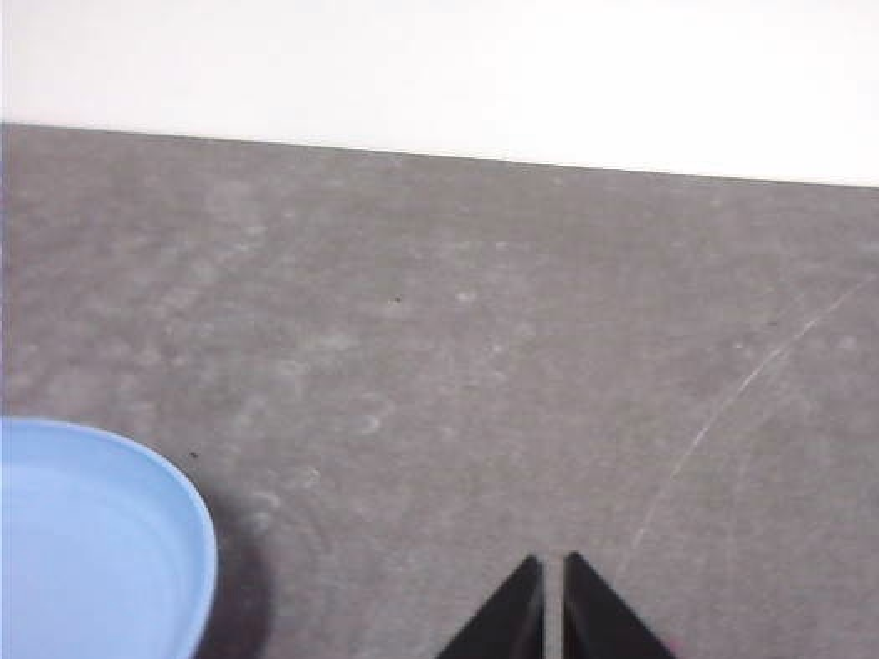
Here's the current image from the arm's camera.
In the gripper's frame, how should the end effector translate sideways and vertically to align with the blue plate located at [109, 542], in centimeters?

Left: 15.7 centimeters; down: 7.4 centimeters

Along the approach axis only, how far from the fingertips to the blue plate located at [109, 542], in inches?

5.1 inches

